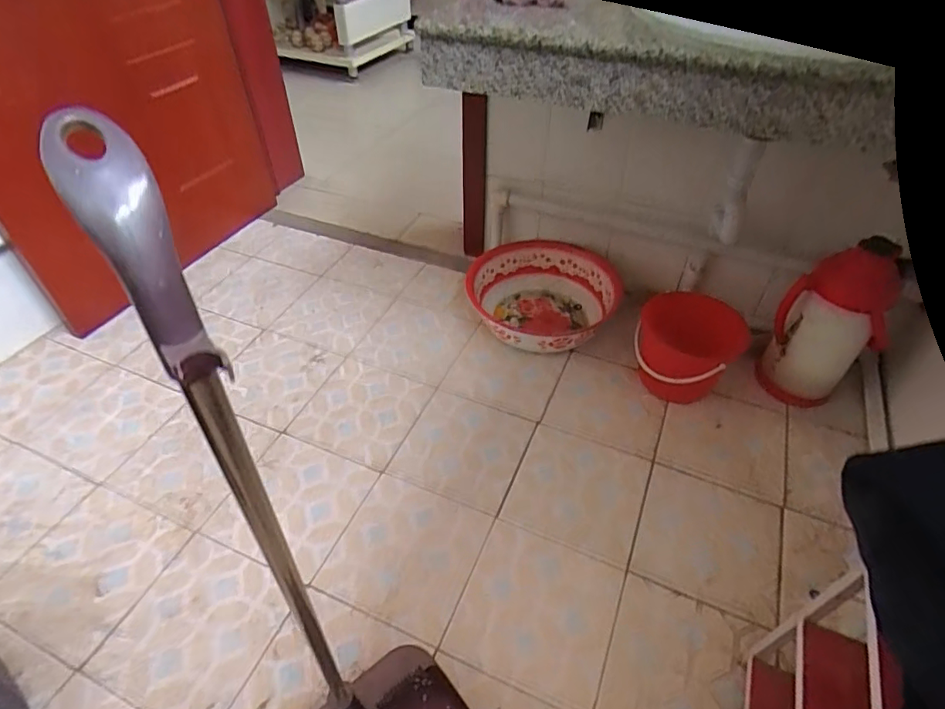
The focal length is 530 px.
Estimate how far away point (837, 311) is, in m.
1.046
